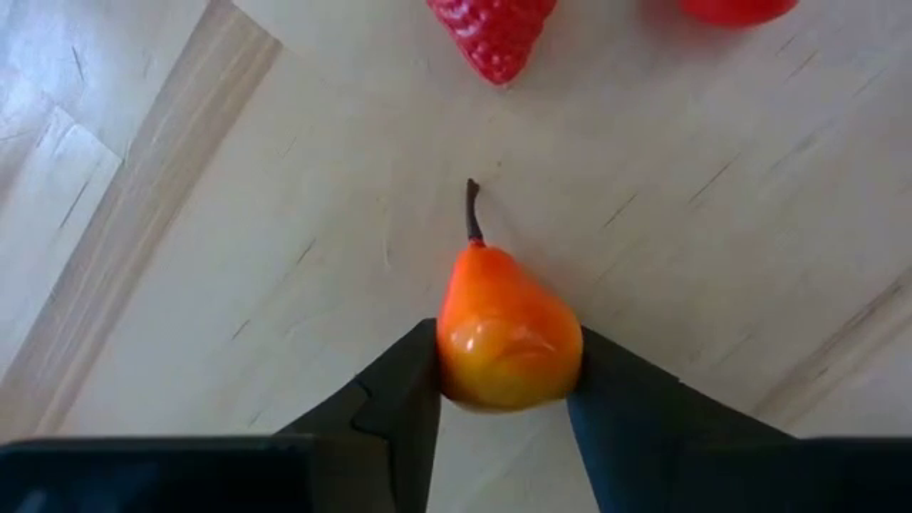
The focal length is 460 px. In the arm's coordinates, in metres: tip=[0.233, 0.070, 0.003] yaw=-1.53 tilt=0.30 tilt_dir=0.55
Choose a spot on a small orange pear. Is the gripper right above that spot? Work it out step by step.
Small orange pear: pixel (502, 321)
Going straight down, the gripper lands at: (502, 341)
Offset right in the image ~ 0.001 m
Offset up in the image ~ 0.010 m
Image right, in the arm's axes = (cos(yaw), sin(yaw)) = (cos(-1.53), sin(-1.53)) = (0.041, -0.999)
Image up, in the arm's axes = (-sin(yaw), cos(yaw)) = (0.999, 0.041)
Move = offset right * image right + offset up * image up = 0.001 * (0.041, -0.999) + 0.010 * (0.999, 0.041) = (0.010, -0.001) m
Goal = tip + move = (0.233, 0.070) + (0.010, -0.001) = (0.243, 0.069) m
Distance to move = sqrt(0.010**2 + (-0.001)**2) = 0.010 m
Lined up (within 0.02 m)? 0.010 < 0.02, so yes
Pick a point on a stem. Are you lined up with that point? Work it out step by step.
Stem: pixel (470, 213)
Going straight down, the gripper lands at: (502, 341)
Offset right in the image ~ -0.007 m
Offset up in the image ~ 0.030 m
Image right, in the arm's axes = (cos(yaw), sin(yaw)) = (cos(-1.53), sin(-1.53)) = (0.041, -0.999)
Image up, in the arm's axes = (-sin(yaw), cos(yaw)) = (0.999, 0.041)
Move = offset right * image right + offset up * image up = -0.007 * (0.041, -0.999) + 0.030 * (0.999, 0.041) = (0.030, 0.008) m
Goal = tip + move = (0.233, 0.070) + (0.030, 0.008) = (0.263, 0.078) m
Distance to move = sqrt(0.030**2 + 0.008**2) = 0.031 m
Lined up (within 0.02 m)? 0.031 >= 0.02, so no
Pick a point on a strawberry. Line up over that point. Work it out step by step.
Strawberry: pixel (492, 33)
Going straight down, the gripper lands at: (502, 341)
Offset right in the image ~ 0.000 m
Offset up in the image ~ 0.063 m
Image right, in the arm's axes = (cos(yaw), sin(yaw)) = (cos(-1.53), sin(-1.53)) = (0.041, -0.999)
Image up, in the arm's axes = (-sin(yaw), cos(yaw)) = (0.999, 0.041)
Move = offset right * image right + offset up * image up = 0.000 * (0.041, -0.999) + 0.063 * (0.999, 0.041) = (0.063, 0.003) m
Goal = tip + move = (0.233, 0.070) + (0.063, 0.003) = (0.296, 0.073) m
Distance to move = sqrt(0.063**2 + 0.003**2) = 0.063 m
Already lined up (within 0.02 m)? 0.063 >= 0.02, so no
